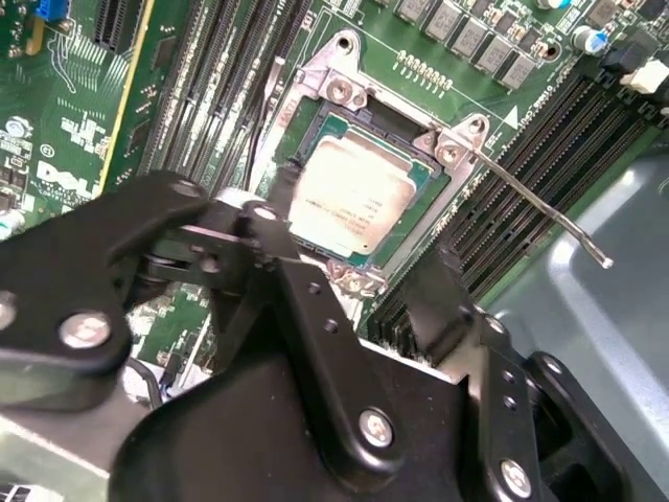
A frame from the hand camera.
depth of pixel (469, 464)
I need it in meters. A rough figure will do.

The camera is 0.07 m from pixel (469, 464).

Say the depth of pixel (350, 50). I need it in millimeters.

Its depth is about 138 mm.

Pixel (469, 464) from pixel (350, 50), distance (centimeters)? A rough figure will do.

Roughly 12 cm.

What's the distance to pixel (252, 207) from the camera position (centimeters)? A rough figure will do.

About 11 cm.

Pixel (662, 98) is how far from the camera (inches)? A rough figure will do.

5 in.

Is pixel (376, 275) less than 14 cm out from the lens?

no

